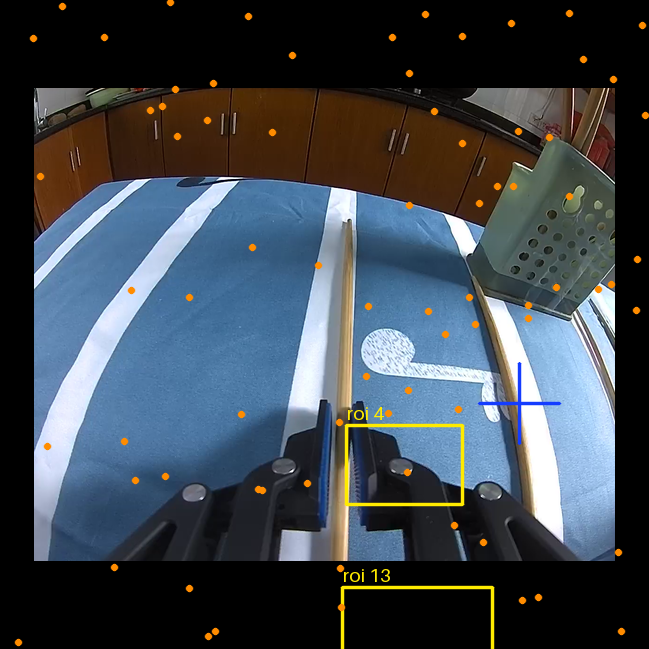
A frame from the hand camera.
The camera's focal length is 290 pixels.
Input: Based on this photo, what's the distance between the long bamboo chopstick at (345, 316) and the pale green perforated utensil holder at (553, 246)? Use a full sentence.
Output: Between the long bamboo chopstick at (345, 316) and the pale green perforated utensil holder at (553, 246), the distance is 0.172 metres.
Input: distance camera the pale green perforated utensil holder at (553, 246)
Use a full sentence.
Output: Relative to the camera, the pale green perforated utensil holder at (553, 246) sits at a depth of 0.165 metres.
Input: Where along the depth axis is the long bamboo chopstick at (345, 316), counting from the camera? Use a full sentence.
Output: Seen from the camera, the long bamboo chopstick at (345, 316) lies at a depth of 0.168 metres.
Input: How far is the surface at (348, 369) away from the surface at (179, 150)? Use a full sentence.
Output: distance from the surface at (348, 369) to the surface at (179, 150) is roughly 1.494 metres
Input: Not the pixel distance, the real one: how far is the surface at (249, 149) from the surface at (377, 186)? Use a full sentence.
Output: The distance of the surface at (249, 149) from the surface at (377, 186) is about 0.617 metres.
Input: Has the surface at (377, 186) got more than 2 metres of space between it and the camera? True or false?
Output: False
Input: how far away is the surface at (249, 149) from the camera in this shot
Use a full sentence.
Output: The camera's distance to the surface at (249, 149) comes out to 1.125 metres.
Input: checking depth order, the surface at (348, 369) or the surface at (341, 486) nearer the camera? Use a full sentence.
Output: In the depth comparison of the surface at (348, 369) and the surface at (341, 486), the closer one is the surface at (341, 486).
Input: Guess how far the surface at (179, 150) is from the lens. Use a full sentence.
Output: The distance between the lens and the surface at (179, 150) is 1.101 metres.
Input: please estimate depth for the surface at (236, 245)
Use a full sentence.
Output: Looking through the camera, the surface at (236, 245) is about 0.204 metres away.
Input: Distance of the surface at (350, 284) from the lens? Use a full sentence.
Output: From the lens, the surface at (350, 284) is about 0.188 metres away.
